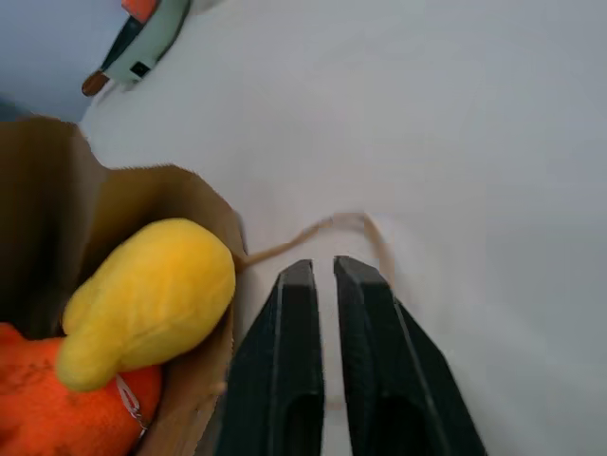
Is the spot at pixel x=155, y=424 in excess of 5 inches from the lens? Return a boolean. -> true
Tell me if the spot at pixel x=288, y=235 is farther away than the spot at pixel x=138, y=381. Return a boolean. -> true
How far is the spot at pixel x=155, y=424 to the spot at pixel x=275, y=180 (inches)? Round it. Say it as you would aloud. -> six inches
Work out how far the spot at pixel x=275, y=180 is from the camera's viewpoint. I need it in inches. Round it. Say it as you would aloud. -> nine inches
Is distance camera to the spot at pixel x=89, y=82 smaller than 50 inches? Return a boolean. -> true
Which is closer to where the photo was taken from, the spot at pixel x=302, y=184 or the spot at pixel x=458, y=404? -> the spot at pixel x=458, y=404
How far from the spot at pixel x=288, y=235 is the spot at pixel x=138, y=381 (inches)? Round it. Say it as you would aloud. -> four inches
Judging from the image, how far is the spot at pixel x=89, y=82 from the spot at pixel x=302, y=184 (inches)? Round it. Say it as you would aloud. -> twenty-six inches
